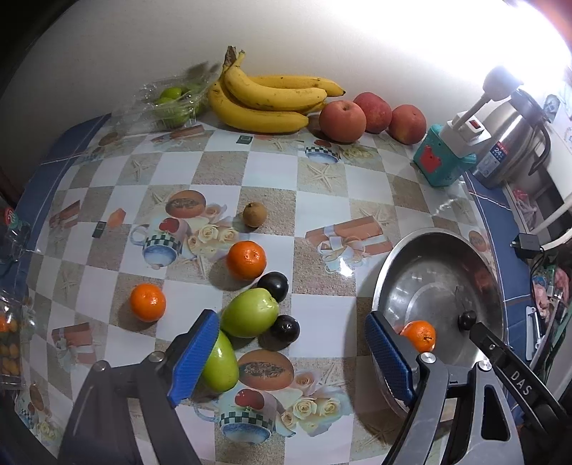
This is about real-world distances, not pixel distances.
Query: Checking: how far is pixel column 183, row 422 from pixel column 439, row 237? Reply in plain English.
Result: It comes to 34.8 centimetres.
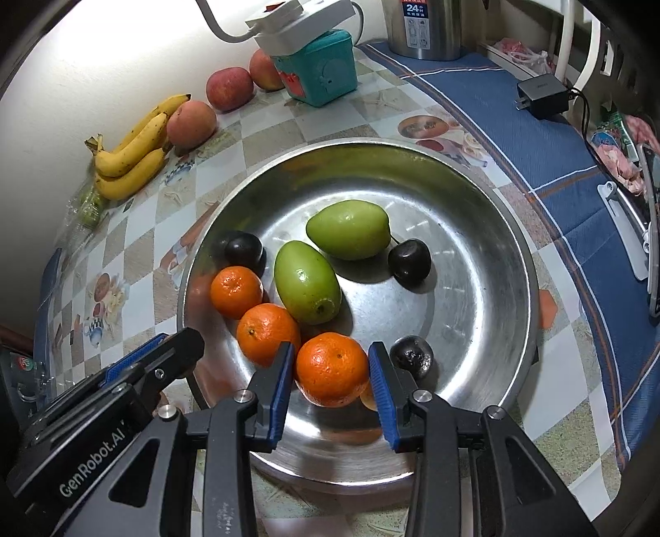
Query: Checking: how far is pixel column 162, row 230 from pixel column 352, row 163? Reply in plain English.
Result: It comes to 21.8 centimetres.
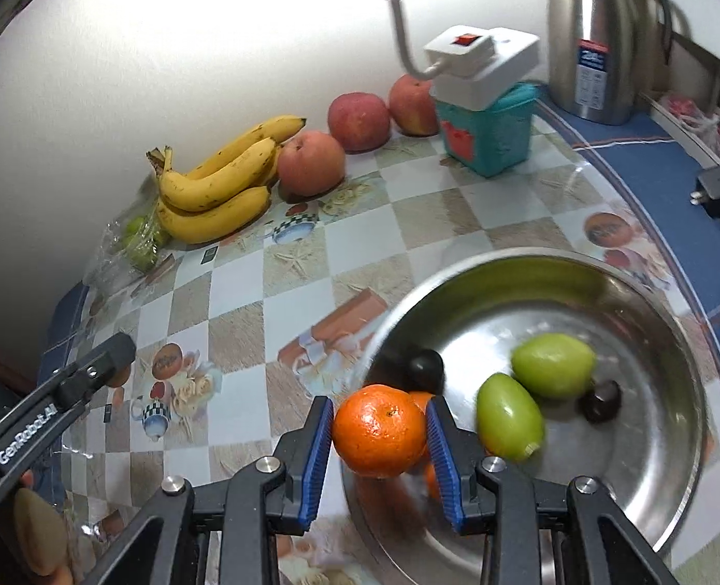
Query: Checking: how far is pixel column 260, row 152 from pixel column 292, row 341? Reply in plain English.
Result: It comes to 21.0 centimetres.
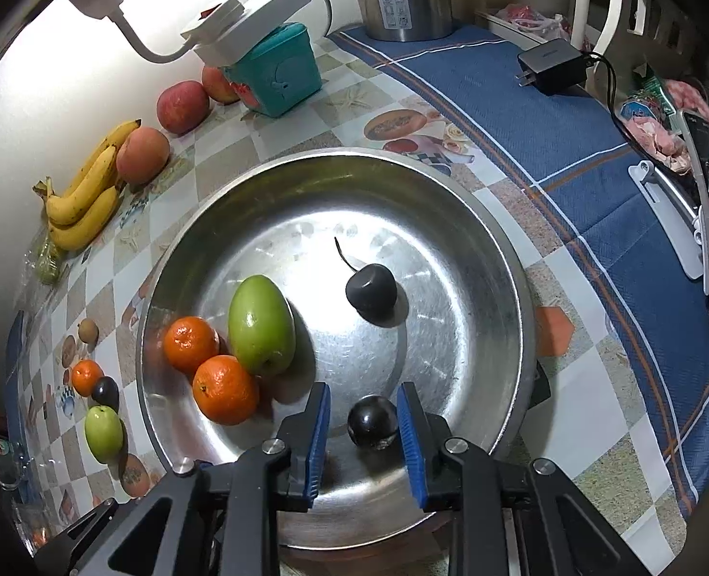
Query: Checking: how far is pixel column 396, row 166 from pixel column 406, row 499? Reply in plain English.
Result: It comes to 17.7 centimetres.
